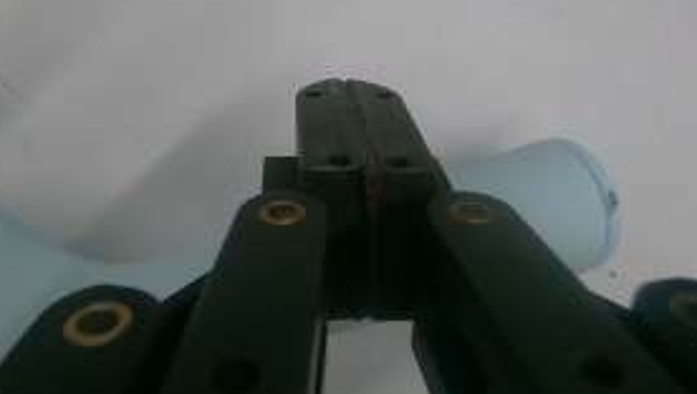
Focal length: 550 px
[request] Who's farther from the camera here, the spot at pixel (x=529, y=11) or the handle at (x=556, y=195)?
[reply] the spot at pixel (x=529, y=11)
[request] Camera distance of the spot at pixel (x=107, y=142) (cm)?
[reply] 11.8 cm
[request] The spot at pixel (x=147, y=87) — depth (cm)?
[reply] 12.1 cm
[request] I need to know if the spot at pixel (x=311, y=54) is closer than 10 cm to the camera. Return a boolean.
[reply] false
